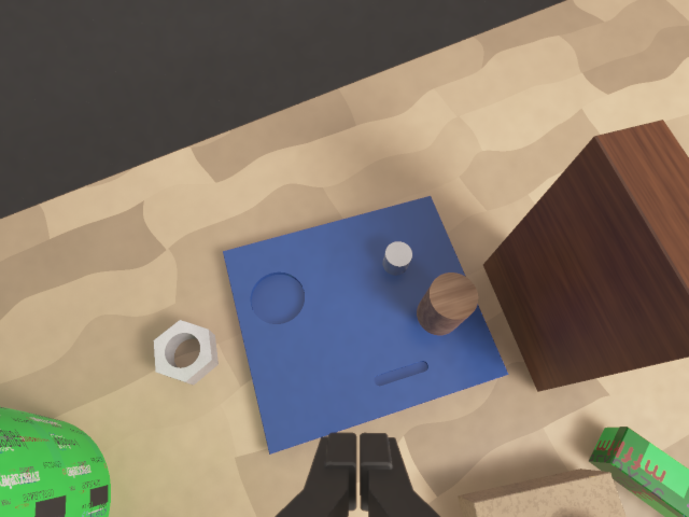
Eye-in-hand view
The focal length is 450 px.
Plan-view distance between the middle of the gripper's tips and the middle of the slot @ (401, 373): 6 cm
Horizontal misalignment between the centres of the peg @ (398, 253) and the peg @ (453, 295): 5 cm
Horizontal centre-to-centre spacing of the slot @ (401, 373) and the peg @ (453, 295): 5 cm
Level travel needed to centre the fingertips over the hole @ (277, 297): 11 cm
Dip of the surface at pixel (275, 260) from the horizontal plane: 0°
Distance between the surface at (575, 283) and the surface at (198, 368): 25 cm
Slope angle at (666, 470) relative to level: 0°
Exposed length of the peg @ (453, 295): 5 cm
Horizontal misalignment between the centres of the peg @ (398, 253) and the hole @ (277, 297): 10 cm
